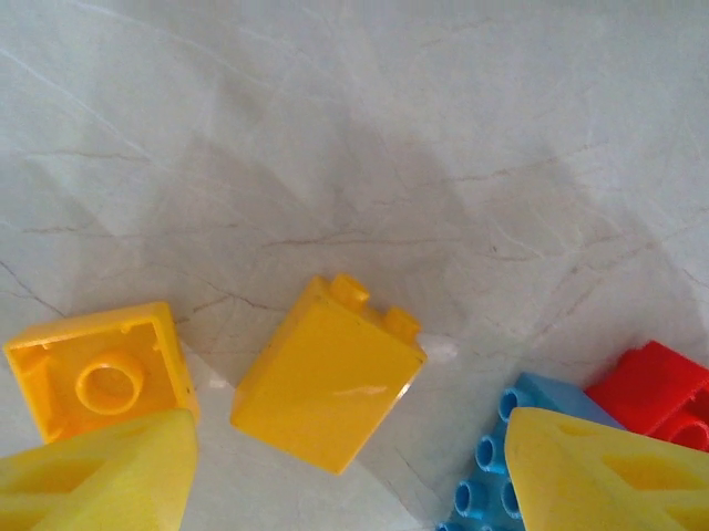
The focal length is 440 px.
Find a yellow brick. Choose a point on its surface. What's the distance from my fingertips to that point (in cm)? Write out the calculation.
Where the fingertips would meet: pixel (351, 431), depth ≈ 9.3 cm
Yellow brick: pixel (327, 383), depth ≈ 10.1 cm
Forward = object depth - fingertip depth = 10.1 - 9.3 = 0.8 cm
Right of the fingertips ≈ -0.6 cm
Down from the fingertips ≈ -0.8 cm
Distance = √(forward² + right² + down²) = √(0.8² + (-0.6)² + (-0.8)²) = 1.3 cm
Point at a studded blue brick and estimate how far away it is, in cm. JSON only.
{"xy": [492, 470], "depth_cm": 12.3}
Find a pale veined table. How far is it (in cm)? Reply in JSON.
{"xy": [443, 133], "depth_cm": 10.3}
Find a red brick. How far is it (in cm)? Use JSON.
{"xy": [654, 387], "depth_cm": 11.3}
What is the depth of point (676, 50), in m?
0.105
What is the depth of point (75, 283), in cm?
10.1
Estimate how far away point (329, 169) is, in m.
0.102
